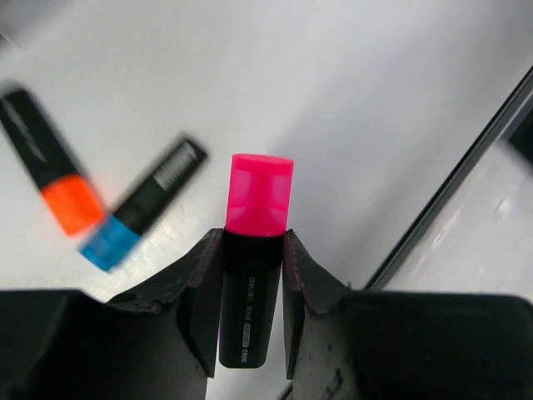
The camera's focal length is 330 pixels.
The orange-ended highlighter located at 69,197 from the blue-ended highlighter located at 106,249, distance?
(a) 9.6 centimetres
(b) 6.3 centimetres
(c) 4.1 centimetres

c

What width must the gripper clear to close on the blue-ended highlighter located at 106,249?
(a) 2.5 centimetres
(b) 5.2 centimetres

a

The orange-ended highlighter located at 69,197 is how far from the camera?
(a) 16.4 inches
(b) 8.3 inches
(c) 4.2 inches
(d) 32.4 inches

b

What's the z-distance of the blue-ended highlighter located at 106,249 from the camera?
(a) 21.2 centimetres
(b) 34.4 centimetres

a

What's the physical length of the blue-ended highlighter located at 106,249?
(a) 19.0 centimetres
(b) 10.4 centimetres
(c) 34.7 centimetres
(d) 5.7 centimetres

b

